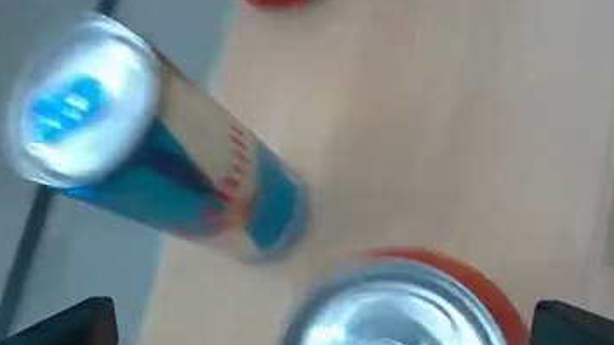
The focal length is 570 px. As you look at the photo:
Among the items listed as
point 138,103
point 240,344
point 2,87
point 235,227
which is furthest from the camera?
point 2,87

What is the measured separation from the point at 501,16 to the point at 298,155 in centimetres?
11.2

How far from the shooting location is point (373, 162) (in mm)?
266

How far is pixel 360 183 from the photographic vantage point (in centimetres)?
26.4

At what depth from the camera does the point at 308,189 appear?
270 mm

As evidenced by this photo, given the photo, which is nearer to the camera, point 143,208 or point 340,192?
point 143,208

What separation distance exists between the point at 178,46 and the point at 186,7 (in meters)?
0.118

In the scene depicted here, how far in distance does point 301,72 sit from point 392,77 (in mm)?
46

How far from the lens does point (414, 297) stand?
124mm

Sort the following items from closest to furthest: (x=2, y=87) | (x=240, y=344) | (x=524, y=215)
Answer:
(x=524, y=215) < (x=240, y=344) < (x=2, y=87)

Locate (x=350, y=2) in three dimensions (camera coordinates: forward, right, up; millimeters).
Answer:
(294, 21, 85)

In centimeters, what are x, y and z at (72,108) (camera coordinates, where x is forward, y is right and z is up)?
(15.5, -6.5, 1.8)

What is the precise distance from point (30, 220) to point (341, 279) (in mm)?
1688

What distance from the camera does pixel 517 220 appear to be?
239mm

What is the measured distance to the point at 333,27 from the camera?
0.293 m

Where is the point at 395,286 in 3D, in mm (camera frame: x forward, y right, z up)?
(126, 20, -26)

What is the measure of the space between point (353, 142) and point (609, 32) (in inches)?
4.58

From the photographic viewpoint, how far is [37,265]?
154.4 cm

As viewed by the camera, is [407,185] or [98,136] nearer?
[98,136]

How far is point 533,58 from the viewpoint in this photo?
0.844 ft

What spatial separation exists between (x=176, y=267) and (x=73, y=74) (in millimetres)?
143

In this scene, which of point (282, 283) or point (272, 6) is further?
point (272, 6)

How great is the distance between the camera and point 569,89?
0.248 meters
